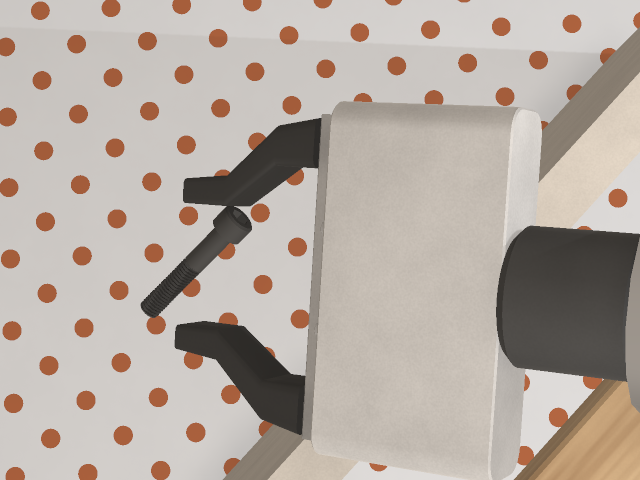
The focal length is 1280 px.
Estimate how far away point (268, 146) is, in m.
0.437
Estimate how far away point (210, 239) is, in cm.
45.8
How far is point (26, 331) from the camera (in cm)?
128.9
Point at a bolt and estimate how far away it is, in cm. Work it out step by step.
Position in the image: (223, 234)
Edges: (144, 312), (244, 213)
Span in the image = sqrt((244 - 144)^2 + (312 - 213)^2) = 141 px
Physical span: about 5.3 cm
Depth = focal length * physical span / span in the image = 1280 * 5.3 / 141 = 48.1 cm
